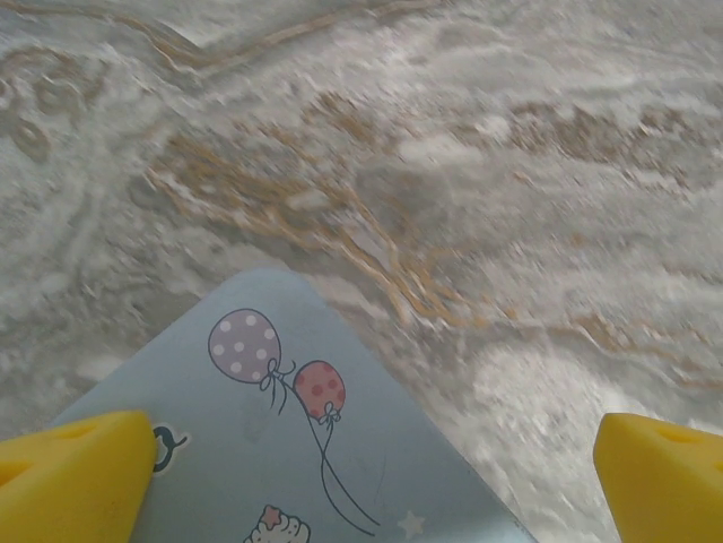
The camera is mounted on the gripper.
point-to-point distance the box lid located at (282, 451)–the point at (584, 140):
20.0 centimeters
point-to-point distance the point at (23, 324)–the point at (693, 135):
31.4 centimeters
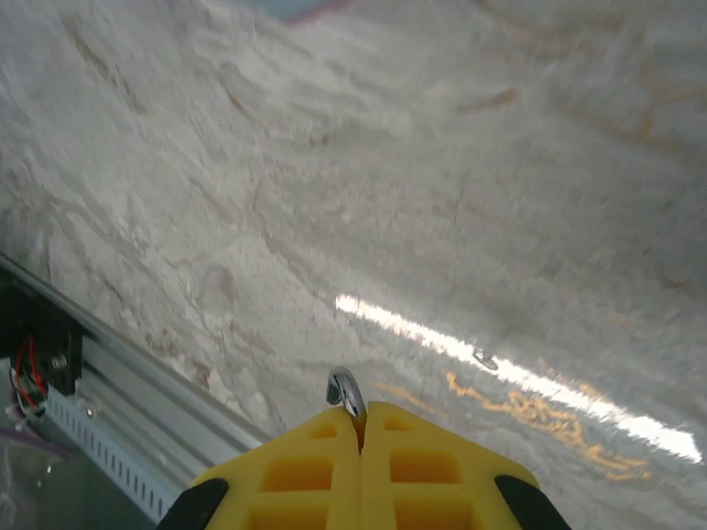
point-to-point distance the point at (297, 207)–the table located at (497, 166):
10.0 centimeters
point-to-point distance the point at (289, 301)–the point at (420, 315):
7.5 centimeters
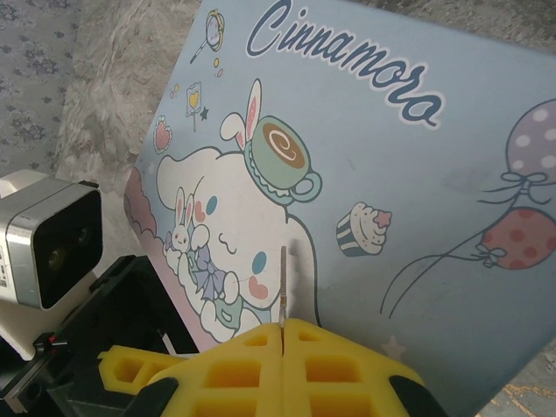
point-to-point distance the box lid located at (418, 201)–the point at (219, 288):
7.5 centimeters
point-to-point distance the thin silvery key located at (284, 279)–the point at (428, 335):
4.3 centimeters
